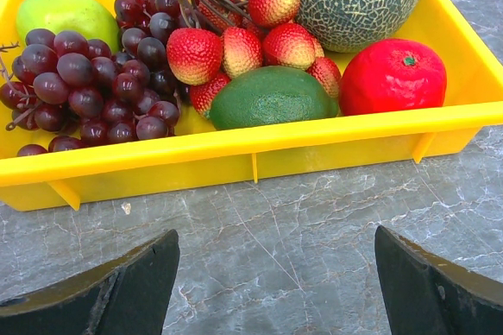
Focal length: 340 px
Question: Which direction, right or left, would you tug the netted melon located at column 348, row 17 to get it nearer the middle of the image?
Answer: left

Question: If you push the netted melon located at column 348, row 17 sideways from its right side, as seen from the camera, does it move away from the gripper or toward the gripper?
Answer: toward the gripper

